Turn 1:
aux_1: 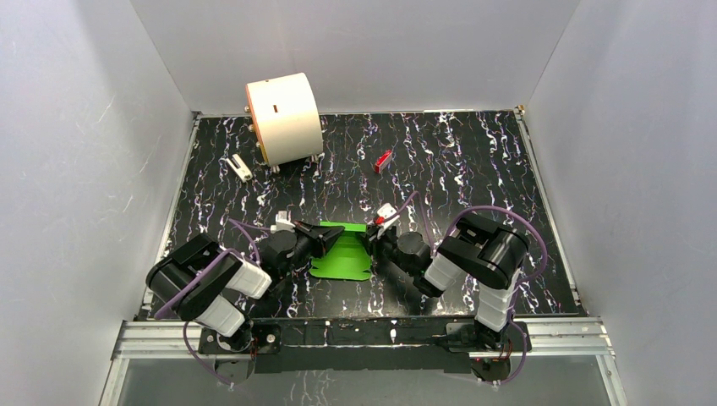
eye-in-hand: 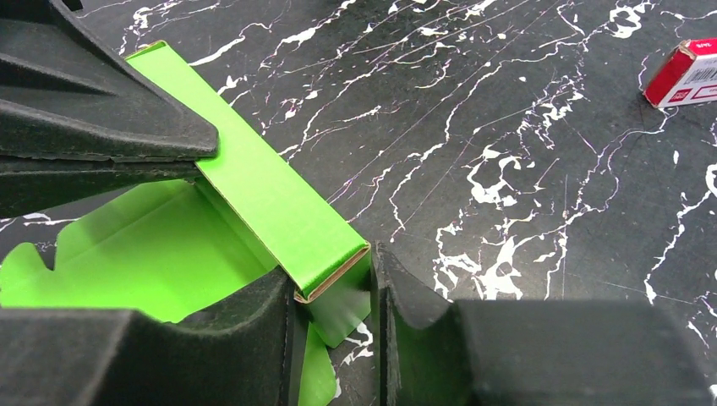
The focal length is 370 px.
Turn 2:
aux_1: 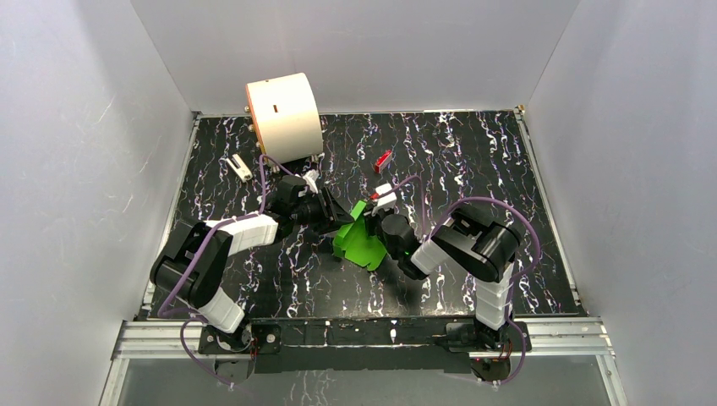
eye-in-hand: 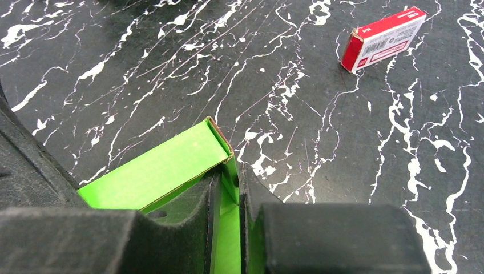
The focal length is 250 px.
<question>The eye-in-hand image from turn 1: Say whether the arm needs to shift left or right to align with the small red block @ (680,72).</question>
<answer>right</answer>
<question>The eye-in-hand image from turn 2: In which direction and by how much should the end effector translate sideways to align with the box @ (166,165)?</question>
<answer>left by 26 mm</answer>
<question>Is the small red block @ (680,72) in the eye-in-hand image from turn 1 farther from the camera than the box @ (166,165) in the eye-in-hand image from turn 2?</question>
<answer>yes</answer>
